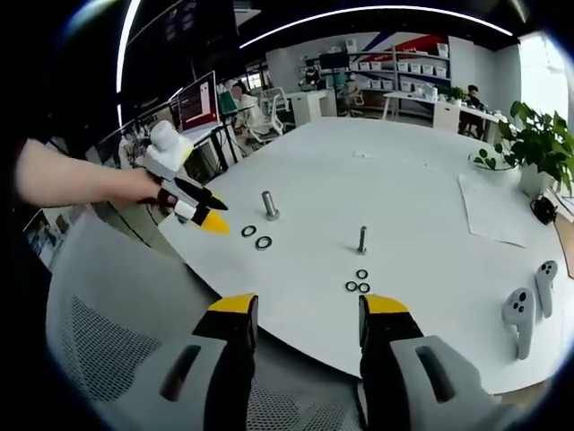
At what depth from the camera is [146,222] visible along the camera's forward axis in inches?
87.07

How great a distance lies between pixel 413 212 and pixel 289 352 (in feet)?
1.187

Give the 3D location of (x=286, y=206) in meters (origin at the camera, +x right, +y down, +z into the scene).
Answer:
(-0.034, -0.020, 0.461)

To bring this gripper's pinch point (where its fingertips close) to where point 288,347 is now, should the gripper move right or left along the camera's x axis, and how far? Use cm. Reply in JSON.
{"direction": "left", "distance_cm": 2.8}

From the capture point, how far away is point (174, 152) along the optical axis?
21.4 cm

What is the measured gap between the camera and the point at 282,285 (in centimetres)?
29.5

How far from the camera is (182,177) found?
0.279 m

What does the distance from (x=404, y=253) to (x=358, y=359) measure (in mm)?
194

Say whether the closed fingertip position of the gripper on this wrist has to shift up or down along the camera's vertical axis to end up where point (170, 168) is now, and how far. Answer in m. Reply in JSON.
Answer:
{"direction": "up", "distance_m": 0.120}

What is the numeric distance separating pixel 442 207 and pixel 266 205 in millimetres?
409

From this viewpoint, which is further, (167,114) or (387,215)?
(167,114)

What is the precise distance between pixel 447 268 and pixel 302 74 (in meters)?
6.268

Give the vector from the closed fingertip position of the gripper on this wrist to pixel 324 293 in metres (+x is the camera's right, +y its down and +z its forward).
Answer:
(0.025, 0.065, 0.144)

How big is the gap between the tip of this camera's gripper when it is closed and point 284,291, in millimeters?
175

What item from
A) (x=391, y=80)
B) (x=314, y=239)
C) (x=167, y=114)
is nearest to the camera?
(x=314, y=239)

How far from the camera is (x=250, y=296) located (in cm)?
10.2

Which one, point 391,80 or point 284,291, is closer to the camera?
point 284,291

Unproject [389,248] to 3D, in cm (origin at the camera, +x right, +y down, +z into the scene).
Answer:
(15.9, 6.1, 31.0)

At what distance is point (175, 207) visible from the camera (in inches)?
9.35

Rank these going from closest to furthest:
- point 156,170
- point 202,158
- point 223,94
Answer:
point 156,170 < point 223,94 < point 202,158

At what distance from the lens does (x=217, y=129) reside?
66.5 centimetres

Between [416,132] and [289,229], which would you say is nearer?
[289,229]

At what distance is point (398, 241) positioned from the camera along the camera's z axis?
1.035 ft

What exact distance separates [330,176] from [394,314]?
1.588 feet

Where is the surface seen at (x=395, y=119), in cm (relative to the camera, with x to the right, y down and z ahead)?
(236.1, -236.0, 390.3)

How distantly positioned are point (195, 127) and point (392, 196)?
0.873 m

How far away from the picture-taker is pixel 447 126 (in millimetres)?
1949
